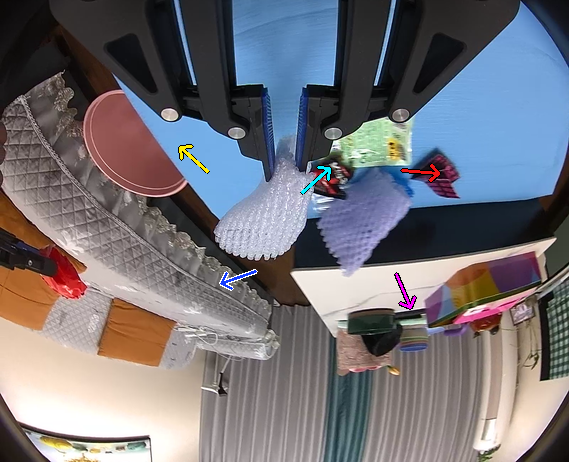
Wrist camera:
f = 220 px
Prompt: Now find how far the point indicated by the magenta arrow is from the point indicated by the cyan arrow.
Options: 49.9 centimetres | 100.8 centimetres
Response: 49.9 centimetres

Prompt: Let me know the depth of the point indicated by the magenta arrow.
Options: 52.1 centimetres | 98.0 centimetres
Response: 52.1 centimetres

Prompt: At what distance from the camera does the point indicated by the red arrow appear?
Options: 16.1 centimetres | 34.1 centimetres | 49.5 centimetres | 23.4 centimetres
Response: 23.4 centimetres

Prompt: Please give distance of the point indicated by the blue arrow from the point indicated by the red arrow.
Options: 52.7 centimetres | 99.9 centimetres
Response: 99.9 centimetres

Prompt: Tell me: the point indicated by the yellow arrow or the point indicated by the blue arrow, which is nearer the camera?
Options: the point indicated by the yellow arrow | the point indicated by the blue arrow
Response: the point indicated by the yellow arrow

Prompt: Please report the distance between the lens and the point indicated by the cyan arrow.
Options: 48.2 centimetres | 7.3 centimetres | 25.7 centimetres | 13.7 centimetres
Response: 25.7 centimetres

